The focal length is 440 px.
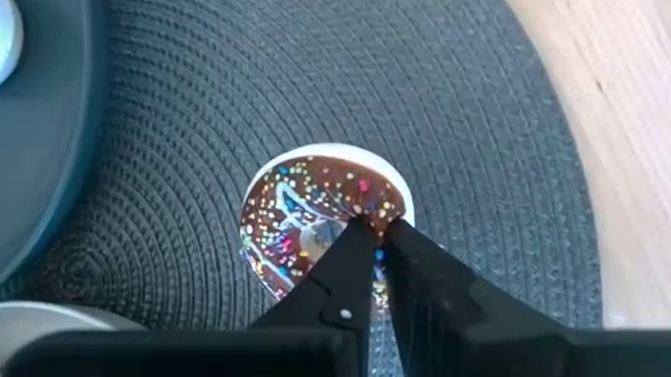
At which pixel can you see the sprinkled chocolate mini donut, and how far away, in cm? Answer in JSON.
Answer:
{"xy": [309, 214], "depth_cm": 10.9}

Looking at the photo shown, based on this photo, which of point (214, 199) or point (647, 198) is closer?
point (647, 198)

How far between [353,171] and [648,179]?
0.089m

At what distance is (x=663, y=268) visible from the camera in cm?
12.6

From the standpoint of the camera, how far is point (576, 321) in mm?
131

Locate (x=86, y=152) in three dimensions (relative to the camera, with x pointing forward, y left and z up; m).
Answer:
(0.146, 0.084, 0.012)

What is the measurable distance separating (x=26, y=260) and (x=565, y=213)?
178 mm

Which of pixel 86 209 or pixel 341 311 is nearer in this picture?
pixel 341 311

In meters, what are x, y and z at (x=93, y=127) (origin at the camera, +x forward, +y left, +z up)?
(0.145, 0.081, 0.021)

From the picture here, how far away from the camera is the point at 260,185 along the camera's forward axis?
11.1 cm

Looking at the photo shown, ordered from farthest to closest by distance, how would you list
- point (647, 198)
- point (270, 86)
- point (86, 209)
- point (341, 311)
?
point (86, 209) > point (270, 86) > point (647, 198) > point (341, 311)

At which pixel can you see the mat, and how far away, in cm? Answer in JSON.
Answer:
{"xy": [472, 135], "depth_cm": 13.6}

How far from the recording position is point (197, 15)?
15.9 centimetres

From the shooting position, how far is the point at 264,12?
0.152 metres

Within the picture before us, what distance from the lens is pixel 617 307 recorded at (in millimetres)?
129

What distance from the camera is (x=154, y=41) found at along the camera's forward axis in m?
0.164

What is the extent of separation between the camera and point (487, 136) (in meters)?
0.135

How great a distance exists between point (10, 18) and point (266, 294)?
0.462 ft

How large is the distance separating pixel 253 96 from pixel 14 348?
0.468 feet
